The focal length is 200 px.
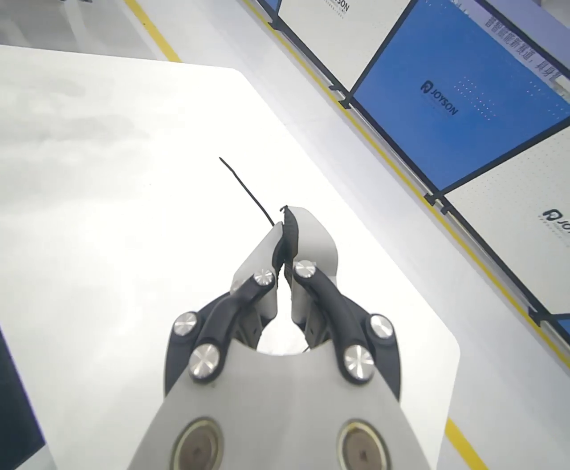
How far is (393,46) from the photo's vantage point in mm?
1635

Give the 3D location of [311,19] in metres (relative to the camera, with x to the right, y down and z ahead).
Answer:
(0.122, -2.001, 1.969)

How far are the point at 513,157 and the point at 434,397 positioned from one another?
182.1 centimetres

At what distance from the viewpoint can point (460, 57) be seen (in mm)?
1398

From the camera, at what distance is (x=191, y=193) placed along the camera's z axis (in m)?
0.362

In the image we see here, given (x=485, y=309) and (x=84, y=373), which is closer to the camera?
(x=84, y=373)

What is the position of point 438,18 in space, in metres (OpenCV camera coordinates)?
(0.981, -1.425, 1.389)

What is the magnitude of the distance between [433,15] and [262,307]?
2209mm

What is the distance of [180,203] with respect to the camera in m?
0.346

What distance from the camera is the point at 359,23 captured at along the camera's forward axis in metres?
1.715

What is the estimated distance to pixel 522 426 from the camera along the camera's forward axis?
1180 mm

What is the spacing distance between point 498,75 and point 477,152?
1.632 feet

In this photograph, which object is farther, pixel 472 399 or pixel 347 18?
pixel 347 18

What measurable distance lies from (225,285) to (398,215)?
158.4 centimetres

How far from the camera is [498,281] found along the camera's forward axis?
169.6cm

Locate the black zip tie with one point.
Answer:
[248, 189]

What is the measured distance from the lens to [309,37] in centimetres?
205.7

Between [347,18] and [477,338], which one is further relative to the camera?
[347,18]
